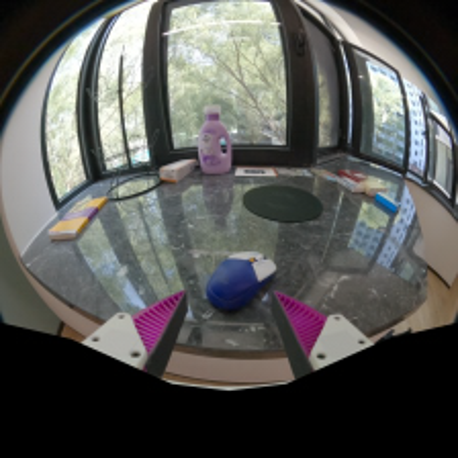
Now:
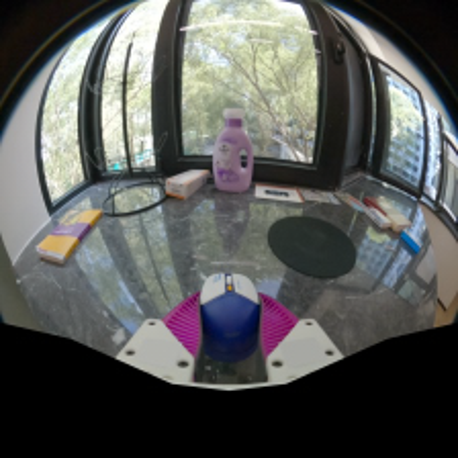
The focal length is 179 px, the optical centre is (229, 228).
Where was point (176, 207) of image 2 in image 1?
[170, 189]
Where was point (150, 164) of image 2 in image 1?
[144, 160]
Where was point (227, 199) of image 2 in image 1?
[213, 180]
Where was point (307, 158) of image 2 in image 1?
[281, 141]
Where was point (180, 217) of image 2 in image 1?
[173, 194]
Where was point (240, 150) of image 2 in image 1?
[219, 138]
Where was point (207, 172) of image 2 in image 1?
[194, 161]
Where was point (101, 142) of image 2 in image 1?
[99, 142]
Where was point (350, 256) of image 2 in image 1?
[316, 209]
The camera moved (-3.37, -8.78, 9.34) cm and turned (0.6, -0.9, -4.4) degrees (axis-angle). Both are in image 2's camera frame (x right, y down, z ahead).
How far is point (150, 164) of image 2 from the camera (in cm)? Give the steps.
Same point in image 1: (144, 160)
Lens distortion: too large to triangulate
Depth ≈ 70.5 cm
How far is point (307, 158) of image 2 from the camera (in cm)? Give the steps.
Same point in image 1: (281, 141)
Lens distortion: too large to triangulate
Depth ≈ 62.5 cm
